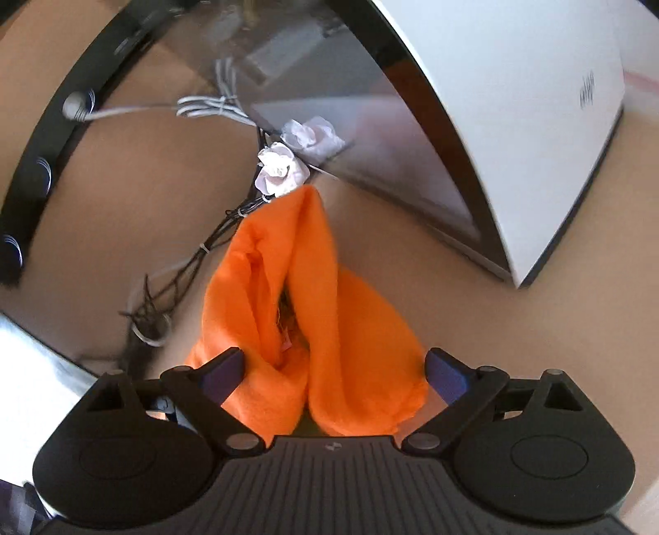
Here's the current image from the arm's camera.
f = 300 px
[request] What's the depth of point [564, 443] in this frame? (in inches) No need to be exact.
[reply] 2 inches
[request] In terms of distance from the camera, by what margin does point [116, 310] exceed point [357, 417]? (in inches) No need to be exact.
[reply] 13 inches
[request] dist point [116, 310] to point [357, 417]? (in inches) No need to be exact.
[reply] 21 inches
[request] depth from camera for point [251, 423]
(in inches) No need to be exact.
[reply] 5 inches
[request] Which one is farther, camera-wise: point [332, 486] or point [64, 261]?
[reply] Point [64, 261]
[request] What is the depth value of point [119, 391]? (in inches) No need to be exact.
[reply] 3 inches
